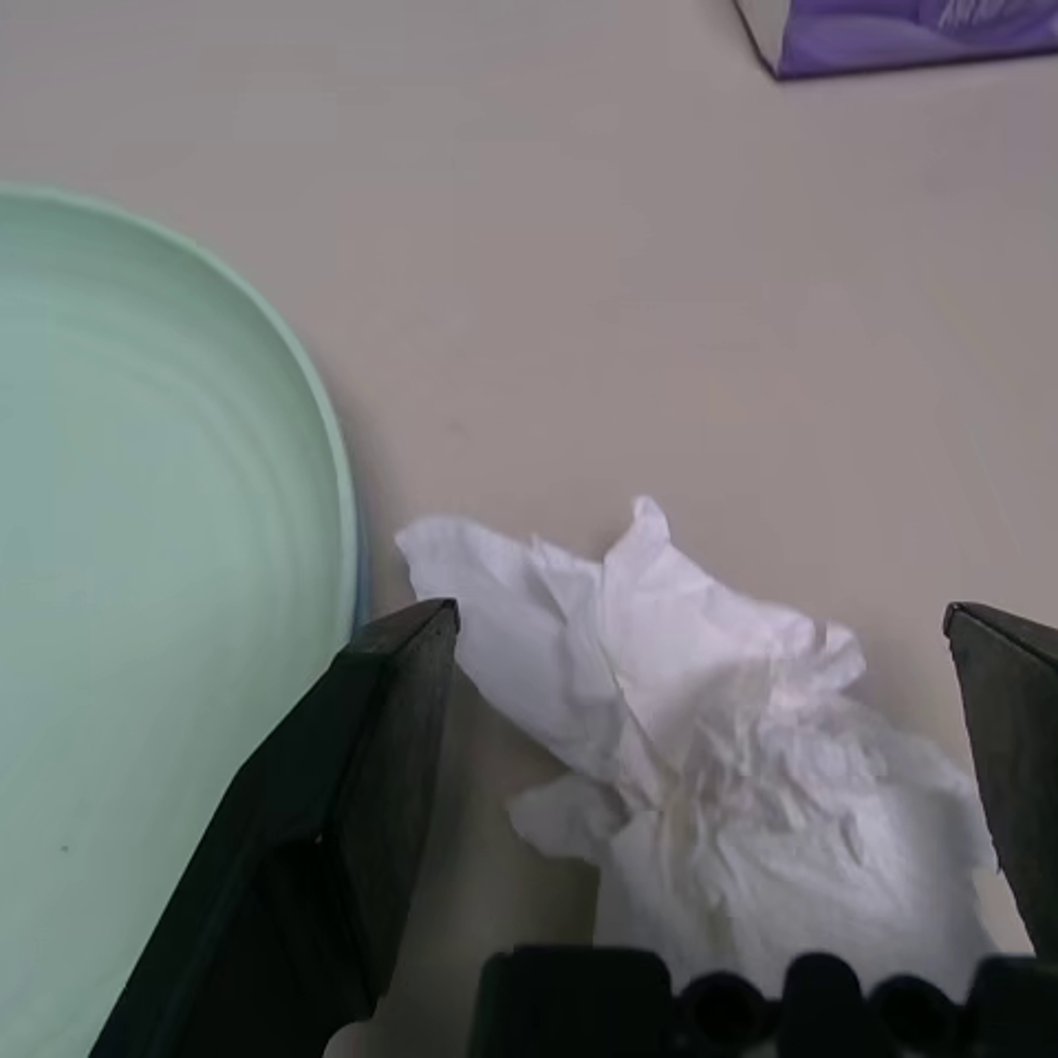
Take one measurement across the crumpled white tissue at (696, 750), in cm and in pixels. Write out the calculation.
Real size ≈ 5.9 cm
Opposite edges: (567, 856), (846, 629)
Size in the image = √((846 - 567)² + (856 - 629)²) = 360 px
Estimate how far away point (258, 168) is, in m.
0.23
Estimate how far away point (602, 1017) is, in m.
0.06
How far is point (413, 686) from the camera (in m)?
0.10
